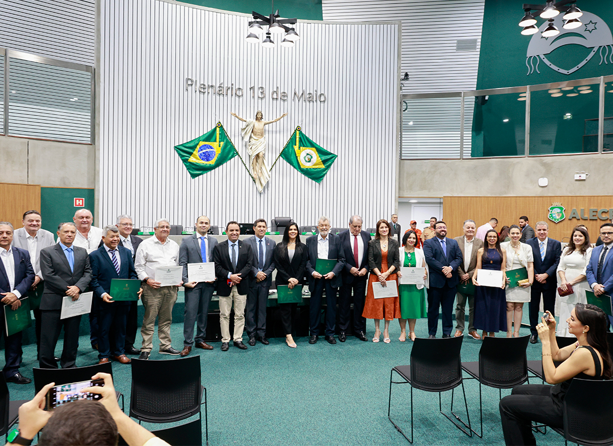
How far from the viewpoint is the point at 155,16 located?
9.70 metres

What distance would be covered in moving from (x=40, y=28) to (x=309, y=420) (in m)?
10.3

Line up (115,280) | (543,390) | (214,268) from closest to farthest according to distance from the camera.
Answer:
(543,390), (115,280), (214,268)

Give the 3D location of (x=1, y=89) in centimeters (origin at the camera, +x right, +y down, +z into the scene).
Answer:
(-629, -274, 855)

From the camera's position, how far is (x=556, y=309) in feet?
21.6

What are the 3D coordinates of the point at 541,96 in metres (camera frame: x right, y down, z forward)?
(6.01, -3.21, 10.59)

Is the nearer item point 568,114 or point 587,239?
point 587,239

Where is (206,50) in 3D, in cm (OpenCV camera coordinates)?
(-245, -423, 1018)

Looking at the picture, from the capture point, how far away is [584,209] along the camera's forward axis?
396 inches

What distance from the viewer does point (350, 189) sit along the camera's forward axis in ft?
36.2

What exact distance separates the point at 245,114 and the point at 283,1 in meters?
4.19

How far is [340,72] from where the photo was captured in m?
10.9

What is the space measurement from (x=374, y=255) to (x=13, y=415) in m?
4.14

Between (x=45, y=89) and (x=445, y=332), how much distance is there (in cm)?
945

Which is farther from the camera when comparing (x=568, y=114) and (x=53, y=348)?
(x=568, y=114)

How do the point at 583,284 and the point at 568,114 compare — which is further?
the point at 568,114

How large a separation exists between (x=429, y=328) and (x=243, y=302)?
2553 mm

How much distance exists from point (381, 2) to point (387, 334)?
34.6 ft

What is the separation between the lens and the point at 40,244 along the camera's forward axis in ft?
16.4

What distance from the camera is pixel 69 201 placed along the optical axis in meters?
9.15

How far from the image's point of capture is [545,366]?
2.55 metres

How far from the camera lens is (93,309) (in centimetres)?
461

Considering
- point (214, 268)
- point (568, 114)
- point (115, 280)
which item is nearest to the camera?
point (115, 280)
